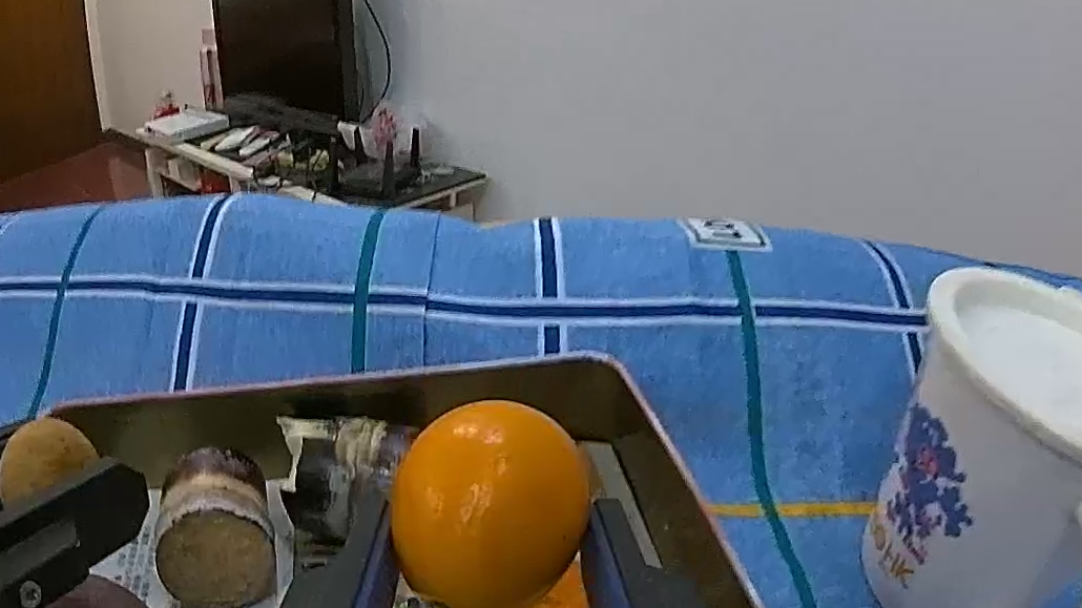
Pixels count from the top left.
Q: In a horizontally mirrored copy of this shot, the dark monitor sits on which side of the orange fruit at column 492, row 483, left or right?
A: right
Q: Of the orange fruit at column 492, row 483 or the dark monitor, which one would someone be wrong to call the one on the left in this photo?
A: the orange fruit
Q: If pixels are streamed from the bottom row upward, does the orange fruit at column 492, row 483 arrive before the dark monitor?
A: yes
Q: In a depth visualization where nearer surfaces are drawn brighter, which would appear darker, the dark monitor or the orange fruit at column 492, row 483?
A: the dark monitor
